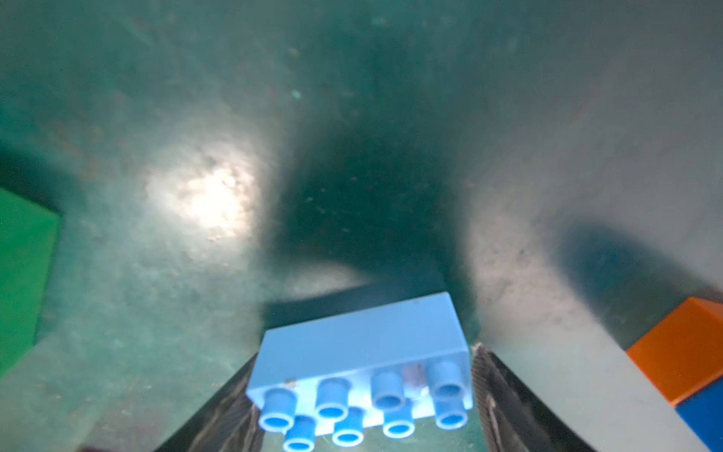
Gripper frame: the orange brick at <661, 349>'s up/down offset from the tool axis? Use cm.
Moving 0.5 cm up aligns it.
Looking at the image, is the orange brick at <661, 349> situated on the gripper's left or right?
I'd say right.
